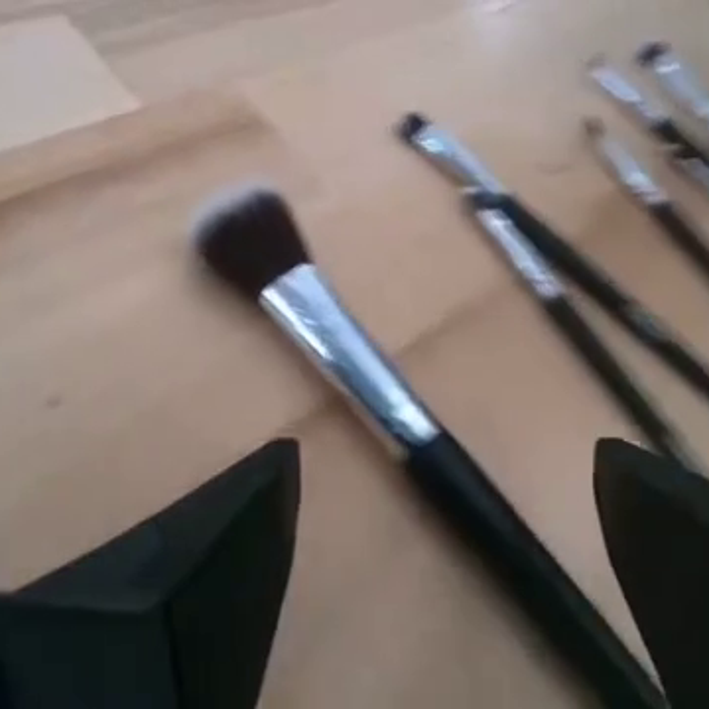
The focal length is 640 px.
**How far must the end effector move forward until its tips are level with the fluffy brush at pixel (347, 375)? Answer in cm. Roughly is fine. Format: JSON**
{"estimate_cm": 2}

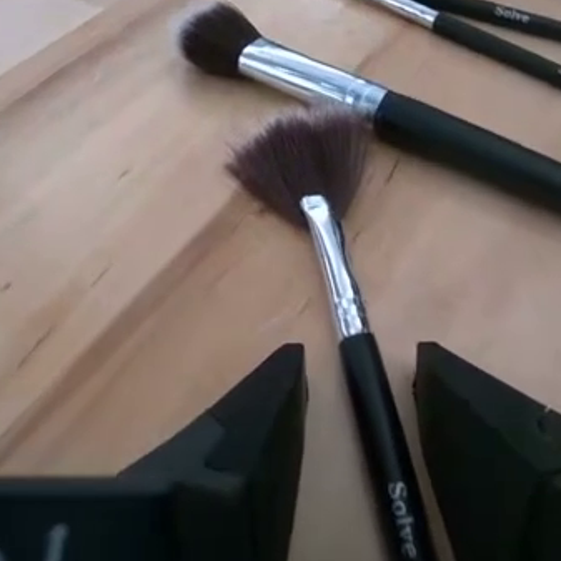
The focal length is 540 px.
**How far must the end effector move forward until its tips are level with the thicker powder brush at pixel (408, 117)? Answer in cm. Roughly is fine. Format: JSON**
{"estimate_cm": 4}

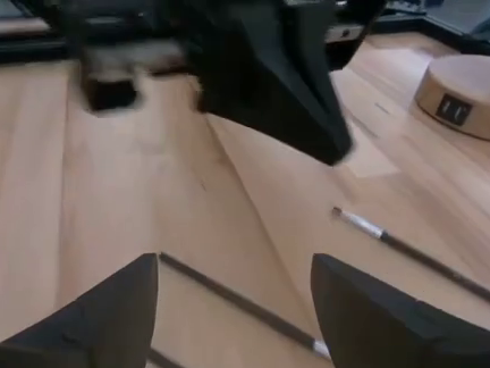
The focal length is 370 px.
**How far must the end effector move forward until its tips are level with the dark stick at pixel (229, 297)? Answer in cm. Roughly is fine. Format: JSON**
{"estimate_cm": 9}

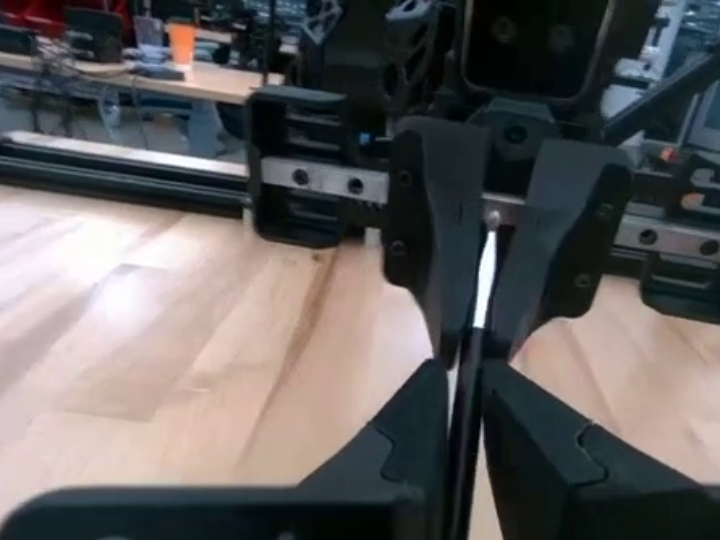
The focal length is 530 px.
**How far must the end effector move forward until its tips are level with the silver ferrule at pixel (486, 265)? Answer in cm. Roughly is fine. Format: JSON**
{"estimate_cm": 4}

